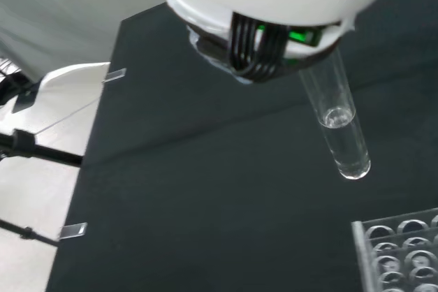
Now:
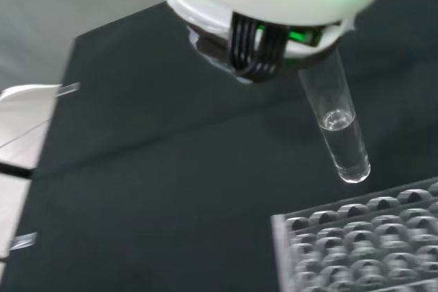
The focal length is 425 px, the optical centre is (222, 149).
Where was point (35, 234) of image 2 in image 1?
[84, 224]
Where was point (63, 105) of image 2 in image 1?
[110, 92]
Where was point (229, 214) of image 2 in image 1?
[290, 214]
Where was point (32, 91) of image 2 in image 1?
[75, 74]
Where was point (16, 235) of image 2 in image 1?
[65, 224]
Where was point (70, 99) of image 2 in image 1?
[118, 86]
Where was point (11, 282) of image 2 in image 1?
[62, 273]
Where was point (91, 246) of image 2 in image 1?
[143, 239]
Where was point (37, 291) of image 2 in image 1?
[88, 284]
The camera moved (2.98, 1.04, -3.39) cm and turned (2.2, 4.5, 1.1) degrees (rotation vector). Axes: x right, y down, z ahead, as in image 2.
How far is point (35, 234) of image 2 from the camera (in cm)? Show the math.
In image 1: (84, 224)
Lens distortion: small
Without the rotation = (84, 224) rotated by (-2.2, -4.5, -1.1) degrees = (46, 247)
Shift in y = 247 - 234 = 13 px
Pixels from centre = 247 - 149 = 98 px
Depth = (focal length * move down - pixels from centre * move ahead) / shift = (425 * 1.04 - 98 * (-3.39)) / 13 = (442 - (-332.22)) / 13 = 774.22 / 13 = 59.6 cm
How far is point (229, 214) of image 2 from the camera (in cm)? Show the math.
In image 1: (290, 214)
Lens distortion: small
Without the rotation = (290, 214) rotated by (-2.2, -4.5, -1.1) degrees = (258, 229)
Shift in x = 258 - 229 = 29 px
Pixels from centre = 258 - 222 = 36 px
Depth = (focal length * move right - pixels from centre * move ahead) / shift = (425 * 2.98 - 36 * (-3.39)) / 29 = (1266.5 - (-122.04)) / 29 = 1388.54 / 29 = 47.9 cm
